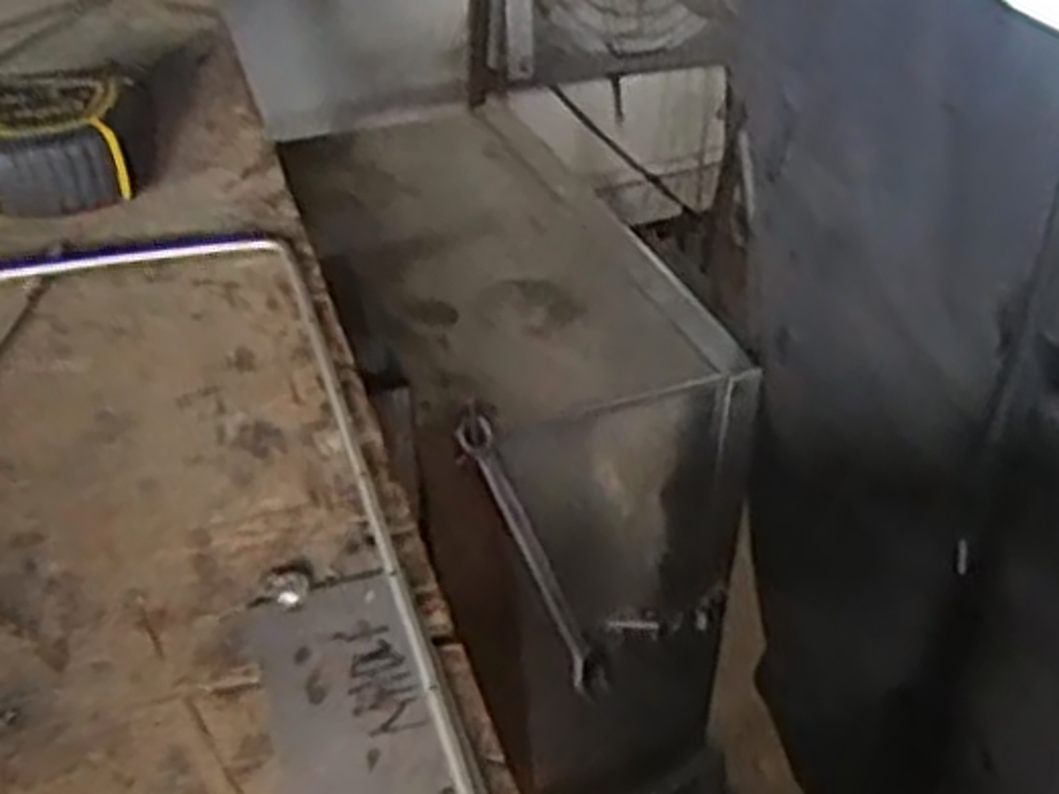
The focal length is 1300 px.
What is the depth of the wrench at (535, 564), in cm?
58.6
